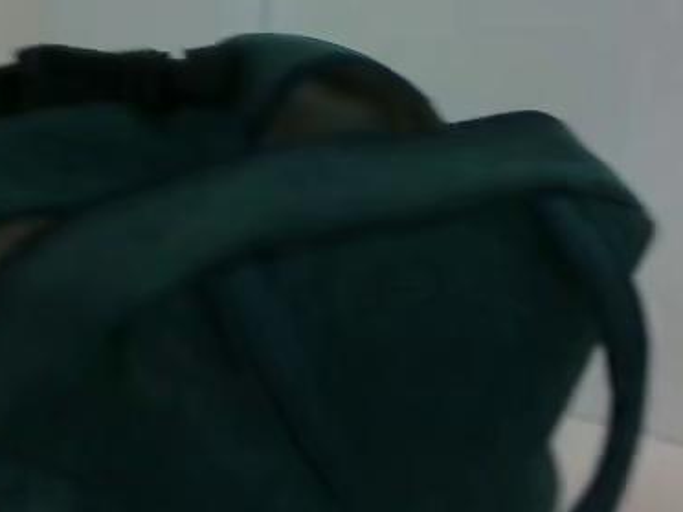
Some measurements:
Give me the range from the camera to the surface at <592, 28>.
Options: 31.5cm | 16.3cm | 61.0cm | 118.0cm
61.0cm
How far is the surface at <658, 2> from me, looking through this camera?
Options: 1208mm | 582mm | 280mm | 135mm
582mm
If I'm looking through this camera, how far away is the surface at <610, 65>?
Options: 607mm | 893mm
607mm
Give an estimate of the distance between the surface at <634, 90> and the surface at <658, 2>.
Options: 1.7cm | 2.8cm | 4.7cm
4.7cm
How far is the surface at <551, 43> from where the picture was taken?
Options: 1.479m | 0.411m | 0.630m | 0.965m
0.630m
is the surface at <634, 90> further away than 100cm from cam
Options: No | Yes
No
